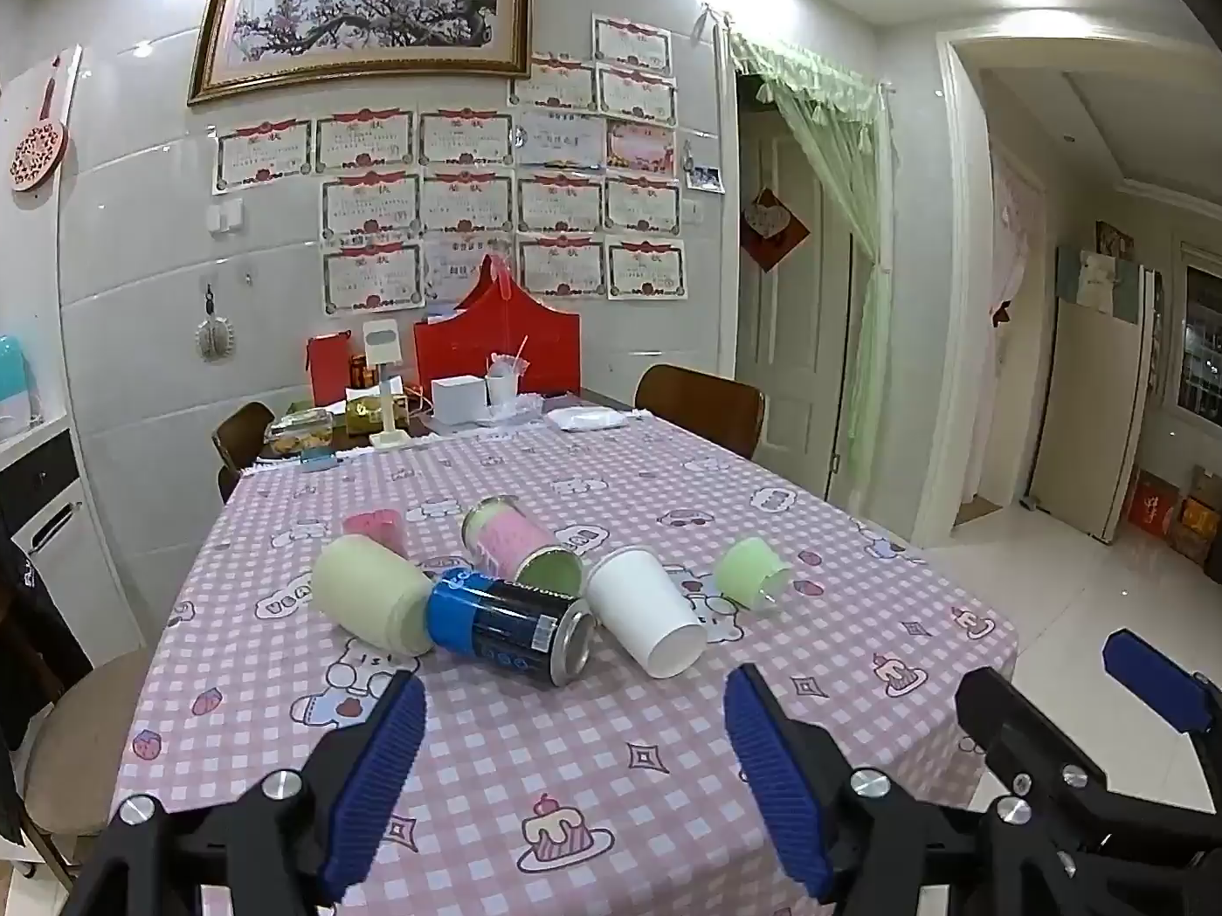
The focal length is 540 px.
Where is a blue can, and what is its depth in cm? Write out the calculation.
Location: (511, 626)
Opposite edges: (427, 603), (589, 648)
Size in the image = sqrt((589 - 427)^2 + (648 - 603)^2) = 168 px
True size: about 12.3 cm
Distance from the camera = focal length * true size / size in the image = 540 * 12.3 / 168 = 39.5 cm
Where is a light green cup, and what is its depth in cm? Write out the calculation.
Location: (750, 573)
Opposite edges: (727, 599), (775, 551)
Size in the image = sqrt((775 - 727)^2 + (599 - 551)^2) = 68 px
True size: about 6.0 cm
Distance from the camera = focal length * true size / size in the image = 540 * 6.0 / 68 = 47.6 cm
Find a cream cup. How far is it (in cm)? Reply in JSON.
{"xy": [371, 591], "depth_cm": 38.5}
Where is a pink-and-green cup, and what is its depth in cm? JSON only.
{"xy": [519, 547], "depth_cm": 44.7}
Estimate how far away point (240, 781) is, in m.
0.28
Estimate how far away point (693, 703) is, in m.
0.36
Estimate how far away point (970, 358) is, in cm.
174.4
